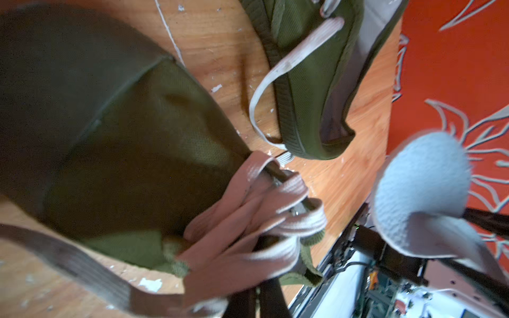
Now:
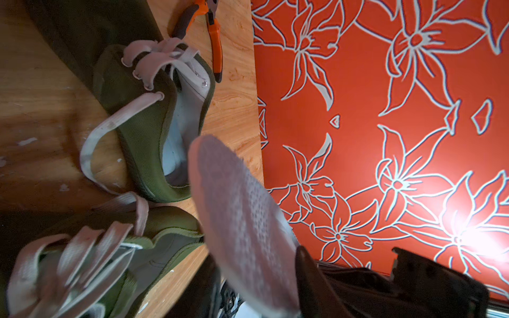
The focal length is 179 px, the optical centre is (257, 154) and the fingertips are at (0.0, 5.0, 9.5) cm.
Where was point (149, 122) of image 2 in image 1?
[321, 62]
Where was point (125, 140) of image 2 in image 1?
[290, 86]
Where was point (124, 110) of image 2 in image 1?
[303, 46]
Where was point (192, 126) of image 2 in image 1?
[350, 69]
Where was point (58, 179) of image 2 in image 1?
[234, 125]
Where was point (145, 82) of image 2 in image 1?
[326, 5]
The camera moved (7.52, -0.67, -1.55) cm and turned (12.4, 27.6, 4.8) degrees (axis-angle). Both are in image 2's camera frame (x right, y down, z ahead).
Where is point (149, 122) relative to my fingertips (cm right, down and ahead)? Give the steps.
Match in image 1: (321, 62)
Lens distortion: small
Without the rotation = (321, 62) rotated by (-12.4, -27.6, -4.8) degrees = (225, 109)
Parallax in x = 225 - 149 = 76 px
Pixels from centre = 225 - 257 = -32 px
Depth = (focal length · move right - pixels from centre · move ahead) / parallax = (179 · 7.52 - (-32) · (-1.55)) / 76 = (1346.08 - 49.6) / 76 = 1296.48 / 76 = 17.1 cm
Right of the camera ≈ -10.3 cm
Down from the camera ≈ -2.8 cm
Offset = (right, down, depth) - fingertips = (-10.3, -2.8, 17.1) - (0.0, 5.0, 9.5) = (-10.3, -7.8, 7.6) cm
Would the fingertips close on that exact spot? no
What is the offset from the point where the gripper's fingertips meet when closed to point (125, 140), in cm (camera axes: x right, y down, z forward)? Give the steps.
Match in image 1: (290, 86)
Lens distortion: small
Without the rotation = (290, 86) rotated by (-12.4, -27.6, -4.8) degrees = (198, 128)
Parallax in x = 198 - 125 = 73 px
Pixels from centre = 198 - 257 = -59 px
Depth = (focal length · move right - pixels from centre · move ahead) / parallax = (179 · 7.52 - (-59) · (-1.55)) / 73 = (1346.08 - 91.45) / 73 = 1254.63 / 73 = 17.2 cm
Right of the camera ≈ -12.7 cm
Down from the camera ≈ -1.2 cm
Offset = (right, down, depth) - fingertips = (-12.7, -1.2, 17.2) - (0.0, 5.0, 9.5) = (-12.7, -6.2, 7.7) cm
Would the fingertips close on that exact spot? no
